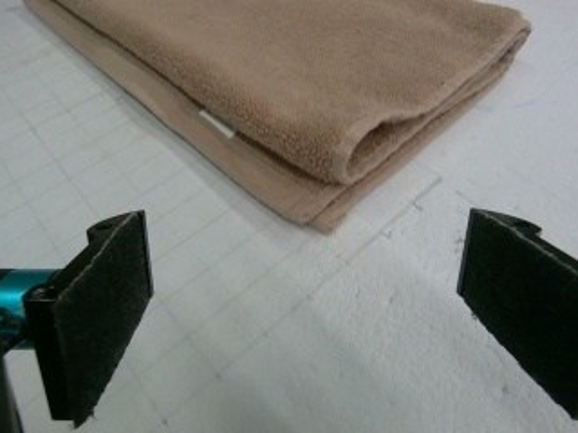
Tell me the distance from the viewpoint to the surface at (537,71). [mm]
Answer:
The camera is 256 millimetres from the surface at (537,71).
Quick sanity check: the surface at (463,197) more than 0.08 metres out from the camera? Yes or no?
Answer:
Yes.
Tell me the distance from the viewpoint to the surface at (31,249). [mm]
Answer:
I'd estimate 177 millimetres.
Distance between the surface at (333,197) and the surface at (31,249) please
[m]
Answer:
About 0.144 metres apart.
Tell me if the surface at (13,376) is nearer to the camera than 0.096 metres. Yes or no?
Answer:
No.
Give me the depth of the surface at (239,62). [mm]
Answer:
Maybe 216 millimetres.
